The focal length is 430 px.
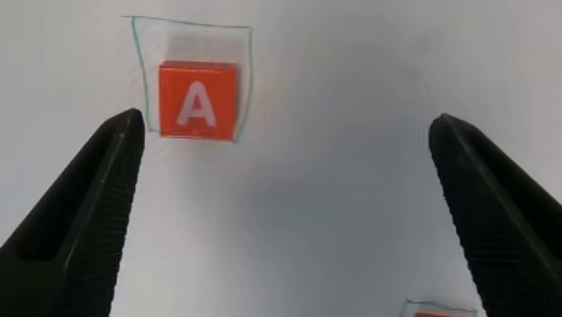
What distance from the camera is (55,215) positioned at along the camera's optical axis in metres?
0.08

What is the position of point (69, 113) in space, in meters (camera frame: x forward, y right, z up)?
(0.180, -0.091, 0.019)

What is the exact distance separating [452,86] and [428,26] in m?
0.03

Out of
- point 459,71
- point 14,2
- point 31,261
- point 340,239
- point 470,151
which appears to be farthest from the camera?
point 340,239

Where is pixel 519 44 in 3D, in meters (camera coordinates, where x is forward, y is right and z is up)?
(0.187, 0.100, 0.048)

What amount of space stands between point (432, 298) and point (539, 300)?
16.1cm

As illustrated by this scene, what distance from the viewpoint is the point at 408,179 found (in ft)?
0.67

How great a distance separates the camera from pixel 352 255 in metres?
0.22

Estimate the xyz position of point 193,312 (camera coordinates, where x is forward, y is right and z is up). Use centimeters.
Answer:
(22.1, -4.5, -7.8)

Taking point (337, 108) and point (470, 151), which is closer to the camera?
point (470, 151)

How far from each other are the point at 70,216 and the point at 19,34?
121mm

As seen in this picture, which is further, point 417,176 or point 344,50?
point 417,176

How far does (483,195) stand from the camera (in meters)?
0.10

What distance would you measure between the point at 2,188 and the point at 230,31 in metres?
0.13

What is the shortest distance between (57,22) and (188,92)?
62 mm

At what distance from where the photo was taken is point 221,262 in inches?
8.34

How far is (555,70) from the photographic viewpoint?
0.19m

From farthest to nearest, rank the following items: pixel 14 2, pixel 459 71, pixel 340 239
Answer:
pixel 340 239 → pixel 459 71 → pixel 14 2

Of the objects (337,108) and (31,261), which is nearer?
(31,261)

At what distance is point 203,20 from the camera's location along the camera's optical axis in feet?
0.56

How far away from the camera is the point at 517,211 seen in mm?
90

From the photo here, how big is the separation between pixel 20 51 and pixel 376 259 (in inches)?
7.35

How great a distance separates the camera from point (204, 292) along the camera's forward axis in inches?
8.54
